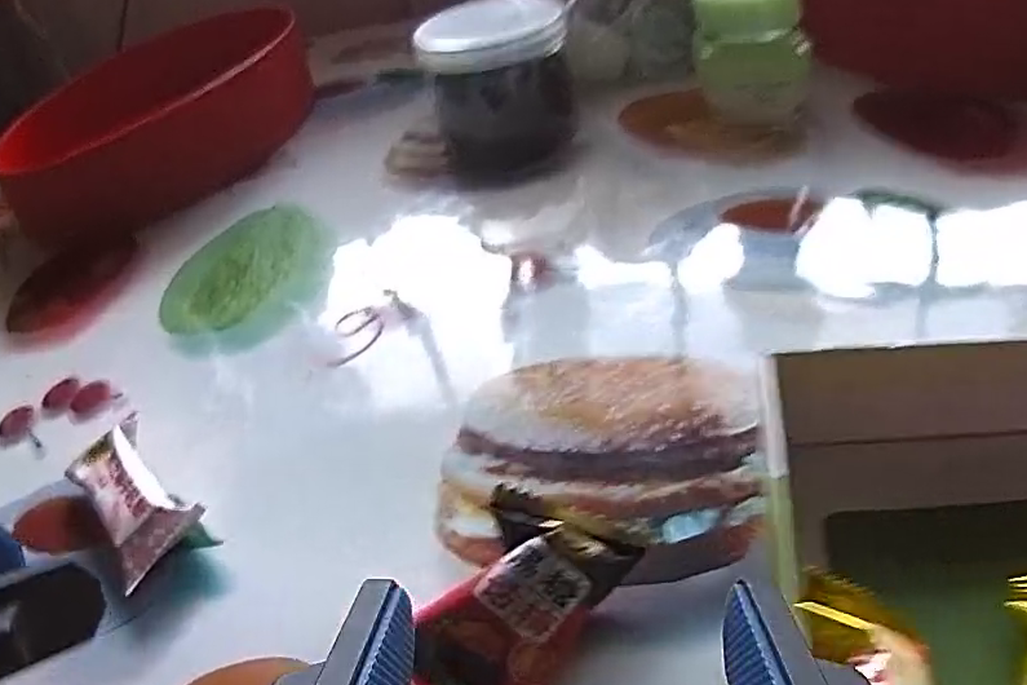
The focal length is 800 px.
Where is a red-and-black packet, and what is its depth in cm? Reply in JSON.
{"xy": [496, 633], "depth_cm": 17.0}
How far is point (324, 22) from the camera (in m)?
0.569
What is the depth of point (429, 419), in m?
0.243
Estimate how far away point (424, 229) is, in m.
0.322
